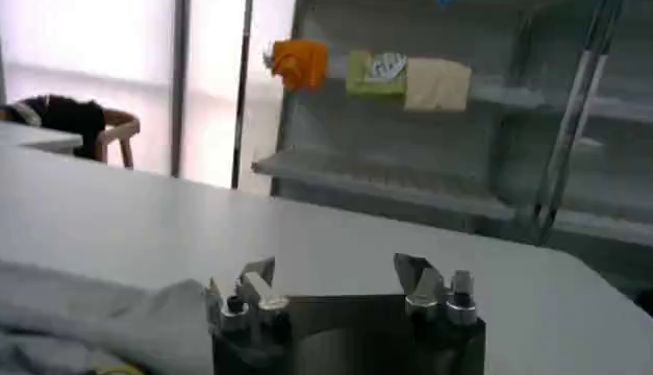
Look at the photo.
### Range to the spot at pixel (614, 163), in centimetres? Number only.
132.1

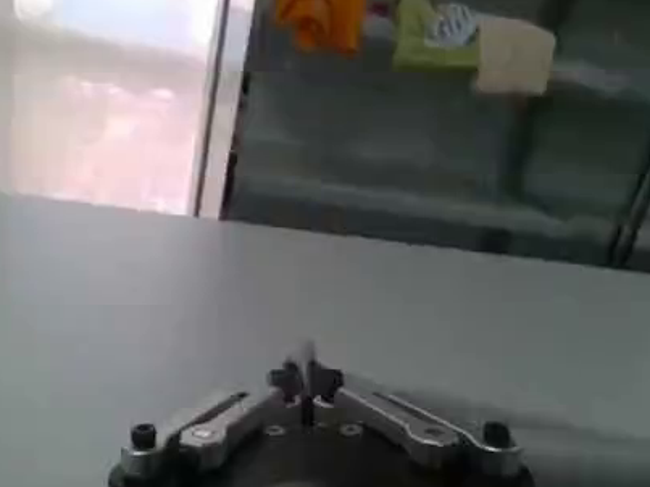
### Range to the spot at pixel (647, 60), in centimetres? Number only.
131.6

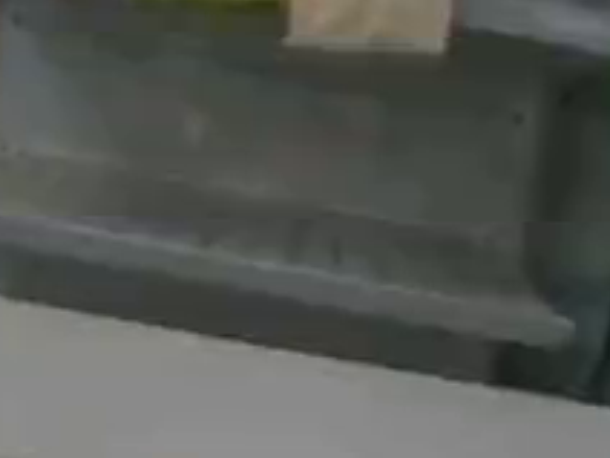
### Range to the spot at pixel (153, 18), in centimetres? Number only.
151.7

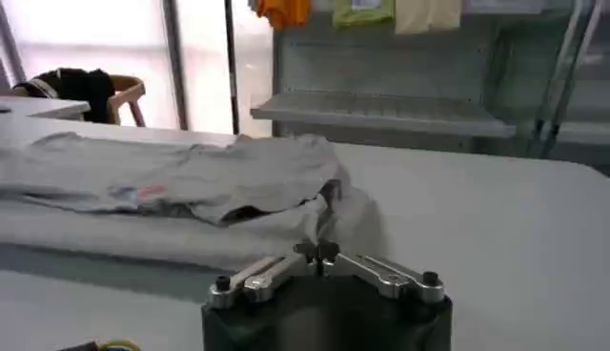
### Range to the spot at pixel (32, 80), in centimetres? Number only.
155.6

